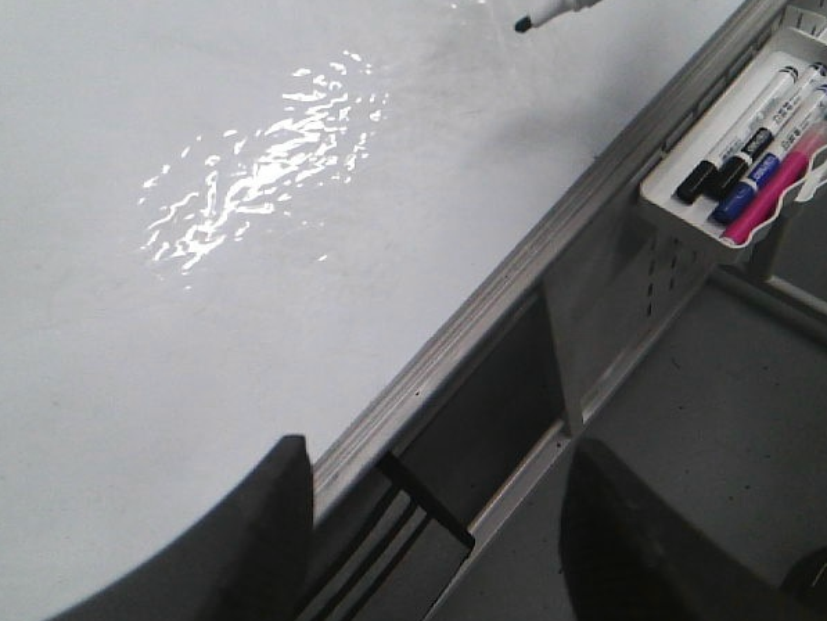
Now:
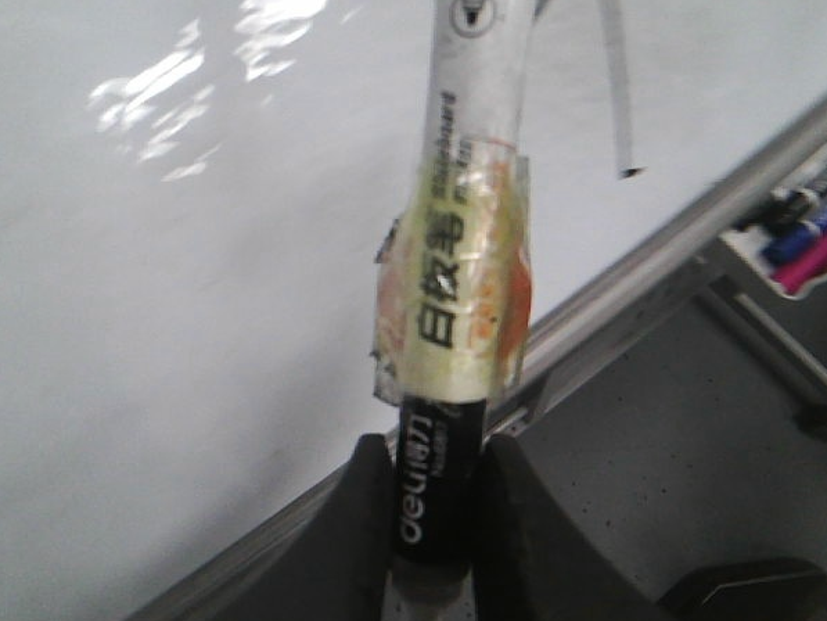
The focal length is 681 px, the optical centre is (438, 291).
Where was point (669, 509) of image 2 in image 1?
[758, 503]
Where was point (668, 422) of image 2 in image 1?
[734, 418]
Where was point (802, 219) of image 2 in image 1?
[742, 179]
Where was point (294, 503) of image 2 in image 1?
hidden
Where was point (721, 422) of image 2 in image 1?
[787, 405]
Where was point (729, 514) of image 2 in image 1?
[820, 495]
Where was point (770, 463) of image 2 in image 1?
out of view
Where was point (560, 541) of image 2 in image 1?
on the gripper
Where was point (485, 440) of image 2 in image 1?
on the gripper
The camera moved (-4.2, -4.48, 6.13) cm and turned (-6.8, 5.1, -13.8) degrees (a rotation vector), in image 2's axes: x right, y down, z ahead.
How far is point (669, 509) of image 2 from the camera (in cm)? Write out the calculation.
Match in image 1: (758, 503)
Lens distortion: small
Corrected for the turn = (758, 503) rotated by (6.8, -5.1, 13.8) degrees = (632, 470)
Parallax in y = 470 - 509 = -39 px
Pixels from centre = 470 - 291 = 179 px
Depth = (focal length * move down - pixels from centre * move ahead) / parallax = (681 * (-4.48) - 179 * 6.13) / (-39) = (-3050.88 - 1097.27) / (-39) = -4148.15 / (-39) = 106.4 cm
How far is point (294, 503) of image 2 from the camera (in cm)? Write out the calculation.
Match in image 1: hidden, so can't triangulate
Depth by eye ~ 22.6 cm
